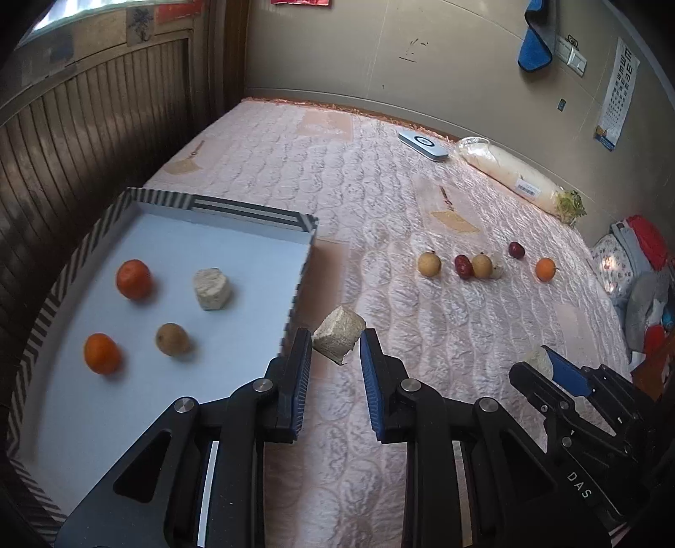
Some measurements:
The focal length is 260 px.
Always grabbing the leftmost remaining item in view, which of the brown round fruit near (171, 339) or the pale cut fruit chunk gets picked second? The pale cut fruit chunk.
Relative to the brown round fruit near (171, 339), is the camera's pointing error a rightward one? Yes.
